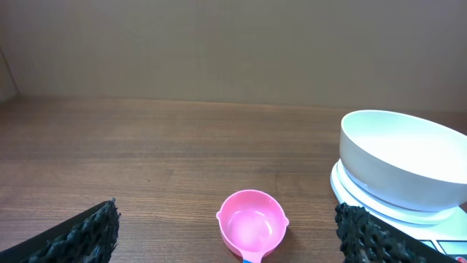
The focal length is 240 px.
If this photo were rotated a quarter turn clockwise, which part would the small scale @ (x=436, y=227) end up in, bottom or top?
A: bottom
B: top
A
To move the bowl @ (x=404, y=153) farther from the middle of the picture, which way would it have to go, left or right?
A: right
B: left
A
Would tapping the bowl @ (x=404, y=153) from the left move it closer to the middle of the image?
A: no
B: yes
A
